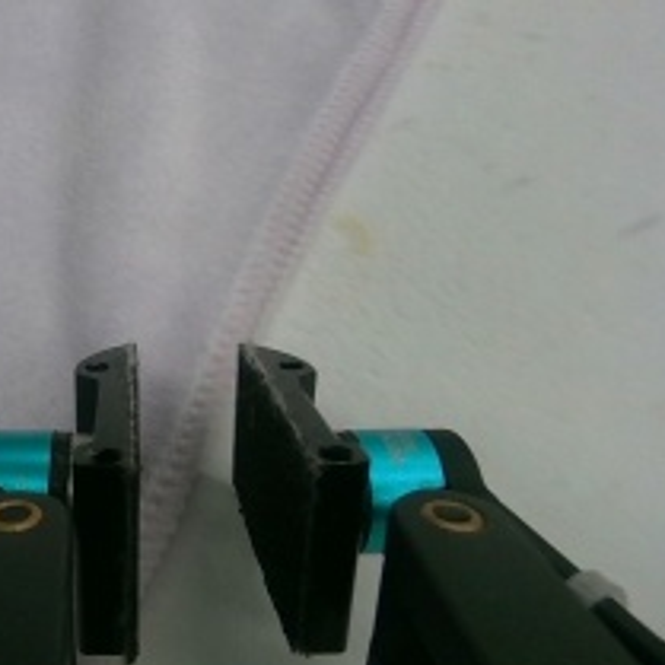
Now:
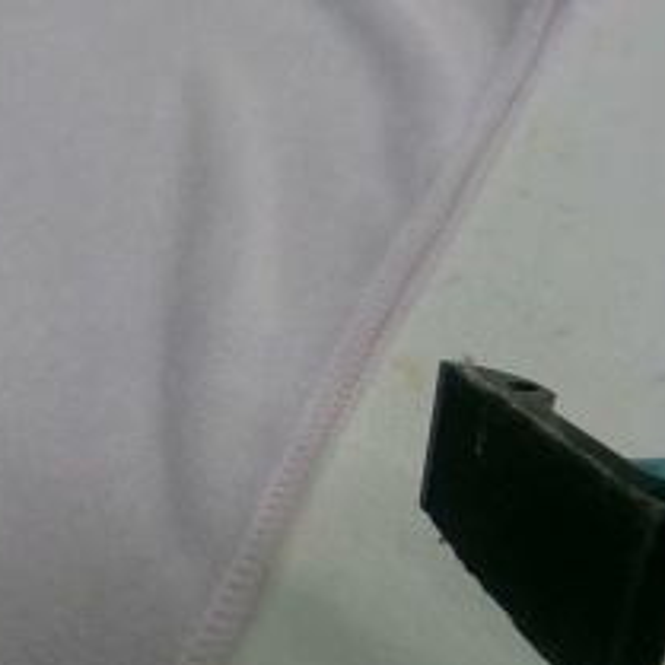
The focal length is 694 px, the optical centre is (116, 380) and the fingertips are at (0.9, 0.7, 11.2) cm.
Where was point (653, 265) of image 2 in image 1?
[625, 101]
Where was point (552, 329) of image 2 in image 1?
[513, 178]
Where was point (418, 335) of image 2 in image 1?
[363, 189]
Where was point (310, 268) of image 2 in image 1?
[238, 114]
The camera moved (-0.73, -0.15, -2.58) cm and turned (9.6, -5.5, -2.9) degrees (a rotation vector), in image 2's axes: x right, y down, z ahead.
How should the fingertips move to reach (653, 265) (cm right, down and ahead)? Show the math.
In image 1: (625, 101)
Lens distortion: small
Without the rotation = (625, 101) rotated by (-9.6, 5.5, 2.9) degrees = (717, 240)
Parallax in x = 717 − 653 = 64 px
Pixels from centre = 717 − 116 = 601 px
Depth = (focal length × move right − pixels from centre × move ahead) / parallax = (694 × (-0.73) − 601 × (-2.58)) / 64 = (-506.62 − (-1550.58)) / 64 = 1043.96 / 64 = 16.3 cm
Right of the camera ≈ 12.8 cm
Down from the camera ≈ -2.7 cm
Offset = (right, down, depth) − fingertips = (12.8, -2.7, 16.3) − (0.9, 0.7, 11.2) = (11.9, -3.4, 5.1) cm
Between the fingers? no
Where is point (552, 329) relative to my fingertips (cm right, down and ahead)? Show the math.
In image 1: (513, 178)
Lens distortion: small
Without the rotation = (513, 178) rotated by (-9.6, 5.5, 2.9) degrees = (599, 313)
Parallax in x = 599 − 552 = 47 px
Pixels from centre = 599 − 116 = 483 px
Depth = (focal length × move right − pixels from centre × move ahead) / parallax = (694 × (-0.73) − 483 × (-2.58)) / 47 = (-506.62 − (-1246.14)) / 47 = 739.52 / 47 = 15.7 cm
Right of the camera = (x − centre x) × depth / focal length = (552 − 116) × 15.7 / 694 = 9.9 cm
Down from the camera = (y − centre y) × depth / focal length = (329 − 380) × 15.7 / 694 = -1.2 cm
Offset = (right, down, depth) − fingertips = (9.9, -1.2, 15.7) − (0.9, 0.7, 11.2) = (9.0, -1.9, 4.5) cm
Between the fingers? no
